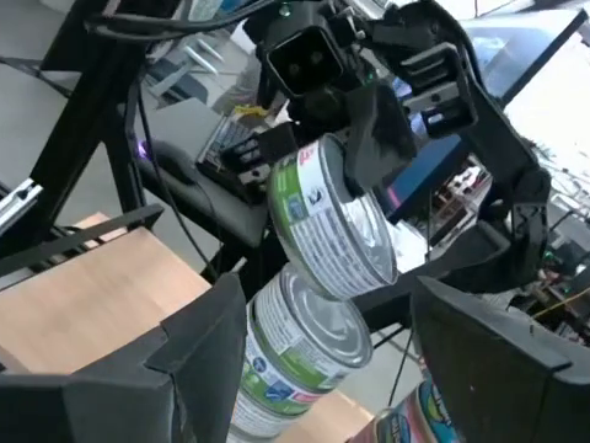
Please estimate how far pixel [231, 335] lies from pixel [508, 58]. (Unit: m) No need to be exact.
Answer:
That's roughly 0.74 metres.
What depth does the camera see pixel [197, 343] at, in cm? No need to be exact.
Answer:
Approximately 7 centimetres.
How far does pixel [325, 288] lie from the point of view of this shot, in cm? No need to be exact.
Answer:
That's 20 centimetres.
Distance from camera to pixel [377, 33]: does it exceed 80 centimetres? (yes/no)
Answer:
No
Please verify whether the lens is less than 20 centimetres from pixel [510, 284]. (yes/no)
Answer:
No
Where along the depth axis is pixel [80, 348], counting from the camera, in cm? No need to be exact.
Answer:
I'd estimate 27 centimetres.
